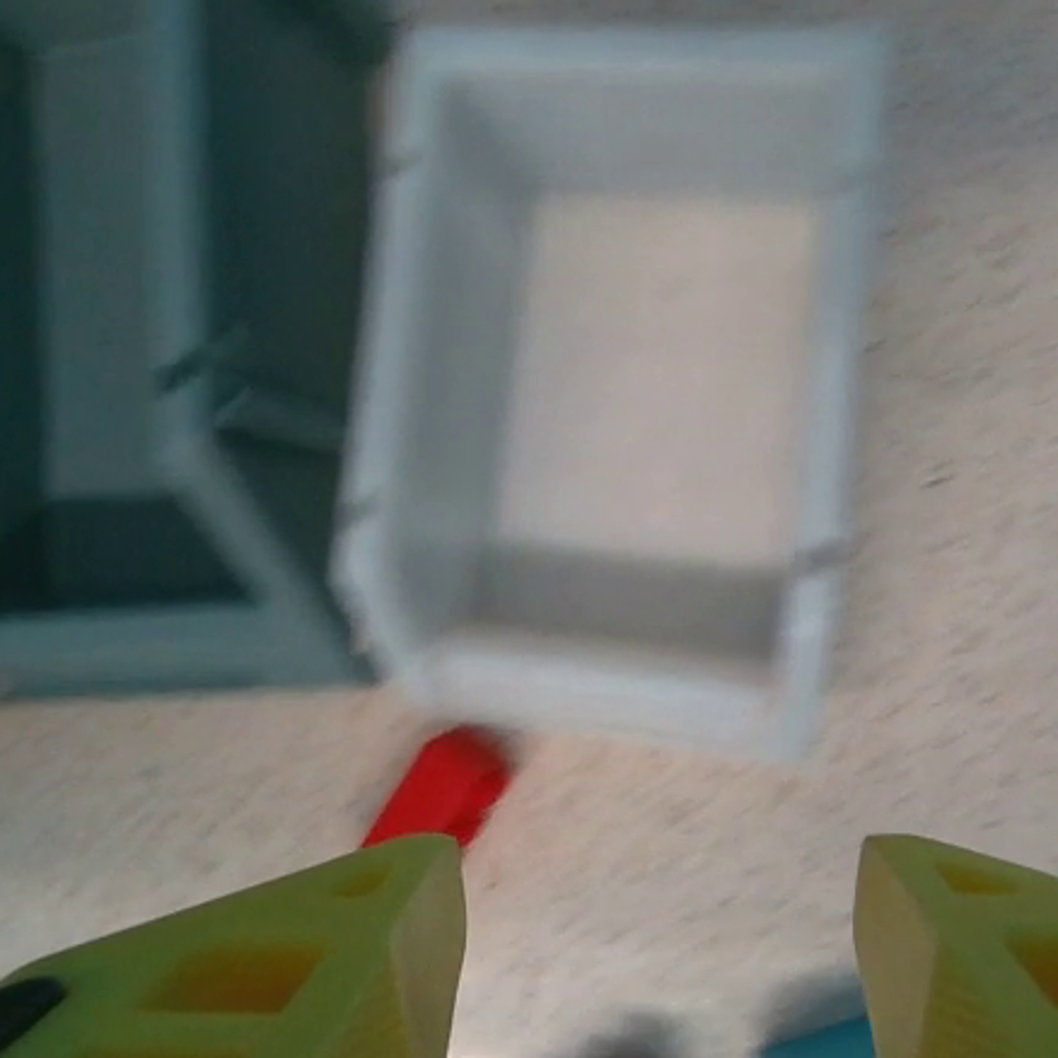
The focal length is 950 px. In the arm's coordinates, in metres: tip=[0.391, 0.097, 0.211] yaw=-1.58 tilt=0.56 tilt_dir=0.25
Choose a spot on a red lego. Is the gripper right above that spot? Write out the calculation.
Red lego: pixel (455, 783)
Going straight down, the gripper lands at: (752, 706)
Error right in the image ≈ -0.089 m
Error up in the image ≈ -0.025 m
Image right, in the arm's axes = (cos(yaw), sin(yaw)) = (cos(-1.58), sin(-1.58)) = (-0.009, -1.000)
Image up, in the arm's axes = (-sin(yaw), cos(yaw)) = (1.000, -0.009)
Move = error right × image right + error up × image up = -0.089 × (-0.009, -1.000) + (-0.025) × (1.000, -0.009) = (-0.024, 0.089) m
New position = tip + move = (0.391, 0.097) + (-0.024, 0.089) = (0.367, 0.186) m
Distance to move = √((-0.024)² + 0.089²) = 0.092 m
Lined up (within 0.02 m)? 0.092 ≥ 0.02, so no
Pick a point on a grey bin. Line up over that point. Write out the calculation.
Grey bin: pixel (117, 131)
Going straight down, the gripper lands at: (752, 706)
Error right in the image ≈ -0.227 m
Error up in the image ≈ 0.200 m
Image right, in the arm's axes = (cos(yaw), sin(yaw)) = (cos(-1.58), sin(-1.58)) = (-0.009, -1.000)
Image up, in the arm's axes = (-sin(yaw), cos(yaw)) = (1.000, -0.009)
Move = error right × image right + error up × image up = -0.227 × (-0.009, -1.000) + 0.200 × (1.000, -0.009) = (0.202, 0.225) m
New position = tip + move = (0.391, 0.097) + (0.202, 0.225) = (0.593, 0.322) m
Distance to move = √(0.202² + 0.225²) = 0.302 m
Lined up to begin with (within 0.02 m)? 0.302 ≥ 0.02, so no
